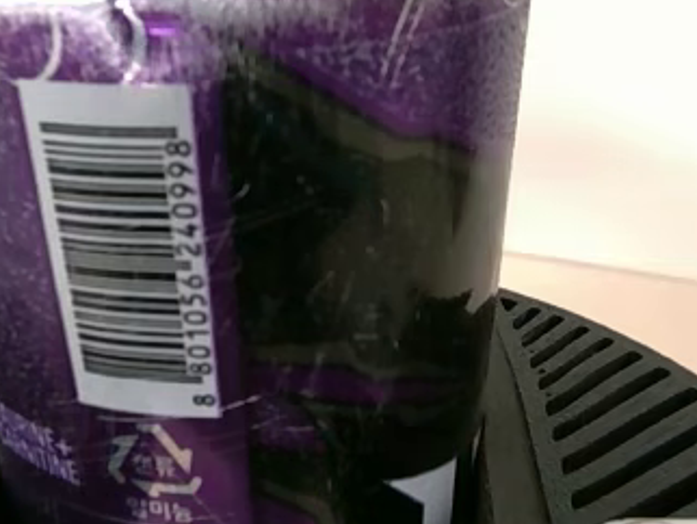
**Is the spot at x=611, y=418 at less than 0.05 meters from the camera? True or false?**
False

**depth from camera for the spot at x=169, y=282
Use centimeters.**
Close to 6.7 centimeters.

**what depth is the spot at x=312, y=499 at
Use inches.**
The spot at x=312, y=499 sits about 3.1 inches away.

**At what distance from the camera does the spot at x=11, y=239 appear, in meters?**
The spot at x=11, y=239 sits about 0.069 meters away.

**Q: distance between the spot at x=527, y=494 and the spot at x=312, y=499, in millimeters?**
approx 22 millimeters

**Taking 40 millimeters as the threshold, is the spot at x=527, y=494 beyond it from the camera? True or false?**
True

